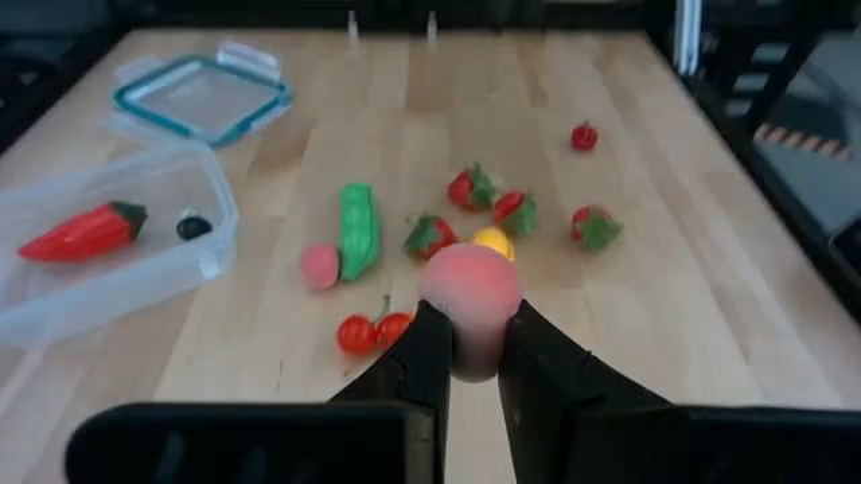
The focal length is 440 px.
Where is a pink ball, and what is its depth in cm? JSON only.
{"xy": [467, 283], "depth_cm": 9.3}
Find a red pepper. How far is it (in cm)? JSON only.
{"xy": [100, 230], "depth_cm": 31.7}
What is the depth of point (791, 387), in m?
0.271
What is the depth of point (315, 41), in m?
0.577
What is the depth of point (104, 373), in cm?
27.1
